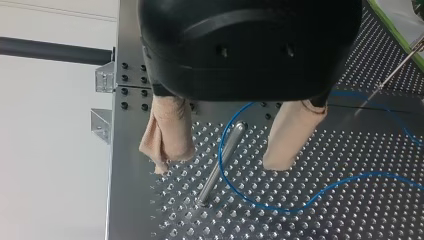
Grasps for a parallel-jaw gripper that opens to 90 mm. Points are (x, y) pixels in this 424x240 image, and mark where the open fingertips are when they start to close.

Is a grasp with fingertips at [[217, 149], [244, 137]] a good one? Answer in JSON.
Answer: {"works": true}

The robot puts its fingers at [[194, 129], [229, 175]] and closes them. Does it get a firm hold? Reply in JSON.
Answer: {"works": false, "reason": "misses"}

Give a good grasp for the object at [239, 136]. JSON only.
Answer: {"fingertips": [[218, 151], [246, 138]]}

